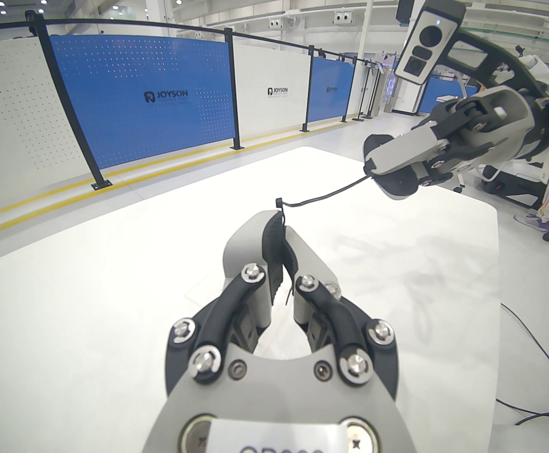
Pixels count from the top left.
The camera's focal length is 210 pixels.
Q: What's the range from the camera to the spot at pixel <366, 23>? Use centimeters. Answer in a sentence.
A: The distance from the camera to the spot at pixel <366, 23> is 355.0 centimeters.
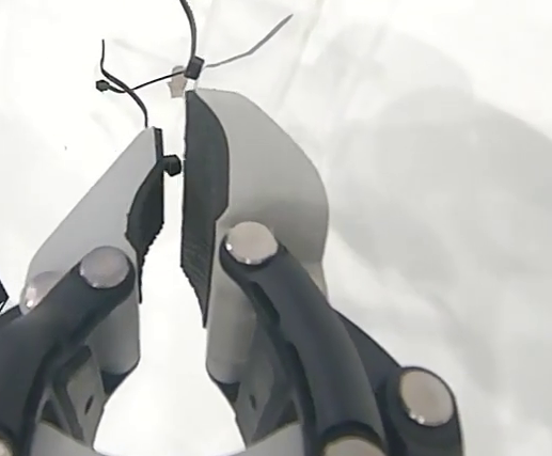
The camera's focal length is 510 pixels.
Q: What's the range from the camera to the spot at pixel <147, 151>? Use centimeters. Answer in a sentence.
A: The distance from the camera to the spot at pixel <147, 151> is 10.8 centimeters.
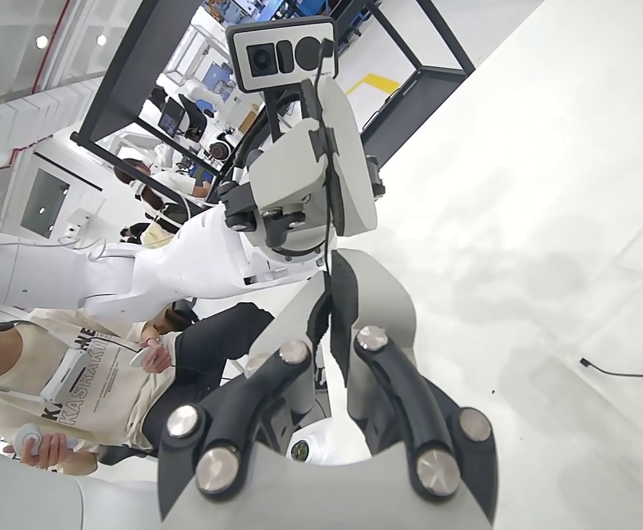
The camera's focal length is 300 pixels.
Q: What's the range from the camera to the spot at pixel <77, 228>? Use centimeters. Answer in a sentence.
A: The distance from the camera to the spot at pixel <77, 228> is 310.7 centimeters.
